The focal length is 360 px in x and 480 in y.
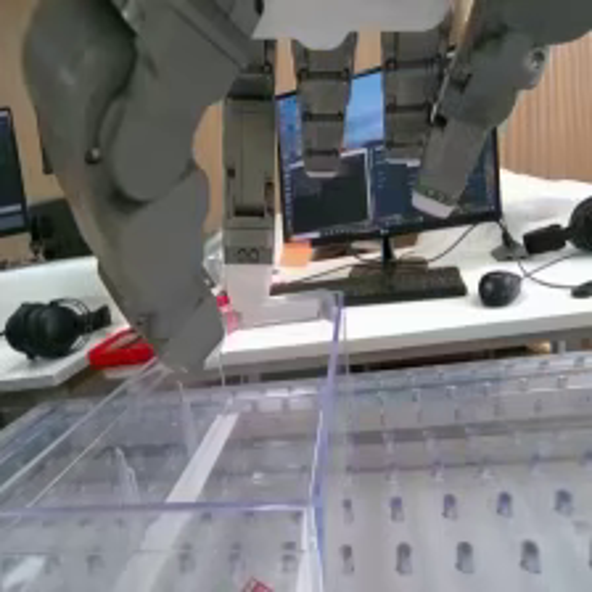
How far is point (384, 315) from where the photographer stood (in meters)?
0.67

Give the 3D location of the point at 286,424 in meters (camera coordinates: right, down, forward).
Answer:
(-0.010, 0.074, 0.275)

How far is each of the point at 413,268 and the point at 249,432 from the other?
0.69m

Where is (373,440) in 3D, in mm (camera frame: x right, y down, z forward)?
(51, 76, 252)

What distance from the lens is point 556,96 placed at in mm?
2180

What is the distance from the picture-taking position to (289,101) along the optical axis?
98.6 centimetres

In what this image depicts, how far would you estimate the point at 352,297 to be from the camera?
29.89 inches

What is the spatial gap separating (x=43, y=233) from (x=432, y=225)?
44.18 inches

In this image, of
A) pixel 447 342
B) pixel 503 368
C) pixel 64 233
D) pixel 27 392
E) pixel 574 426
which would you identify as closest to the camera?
pixel 574 426

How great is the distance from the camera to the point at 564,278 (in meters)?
0.69

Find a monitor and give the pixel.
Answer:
(384, 159)

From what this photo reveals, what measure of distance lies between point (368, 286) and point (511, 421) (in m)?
0.57

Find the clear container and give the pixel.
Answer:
(323, 397)

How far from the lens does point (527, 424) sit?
8.90 inches

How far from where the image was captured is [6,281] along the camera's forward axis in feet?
3.14

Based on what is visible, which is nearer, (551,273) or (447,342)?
(447,342)

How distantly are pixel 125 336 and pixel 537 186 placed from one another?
1.00m

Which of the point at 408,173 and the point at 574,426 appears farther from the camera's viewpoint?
the point at 408,173

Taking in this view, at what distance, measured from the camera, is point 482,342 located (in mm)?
561
